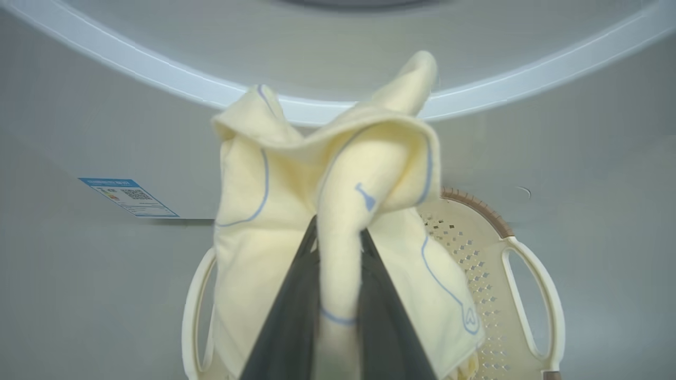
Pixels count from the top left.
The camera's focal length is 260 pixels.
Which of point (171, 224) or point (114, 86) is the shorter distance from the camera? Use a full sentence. Of point (171, 224) and point (114, 86), the lower depth value goes to point (114, 86).
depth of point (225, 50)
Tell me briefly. The range from the camera to point (225, 50) is 0.16 meters.
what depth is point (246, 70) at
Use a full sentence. Seen from the camera, point (246, 70) lies at a depth of 0.17 meters.
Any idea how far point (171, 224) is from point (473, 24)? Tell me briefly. The Euclidean distance from point (171, 224) to point (473, 24) measures 0.44 meters.
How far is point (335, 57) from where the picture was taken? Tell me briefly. Point (335, 57) sits 0.17 meters from the camera.
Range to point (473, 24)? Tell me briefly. The depth at point (473, 24) is 0.15 meters.
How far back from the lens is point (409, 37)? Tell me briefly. The range from the camera to point (409, 37) is 0.16 meters.
